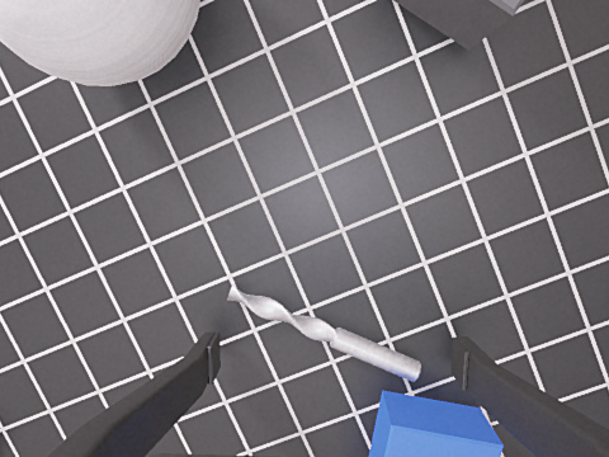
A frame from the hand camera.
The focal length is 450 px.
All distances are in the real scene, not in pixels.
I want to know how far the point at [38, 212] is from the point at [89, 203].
2.2 cm.

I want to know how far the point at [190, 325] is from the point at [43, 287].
6.4 cm.

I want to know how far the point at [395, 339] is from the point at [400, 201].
5.6 cm.

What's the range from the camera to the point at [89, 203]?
17.8 cm.

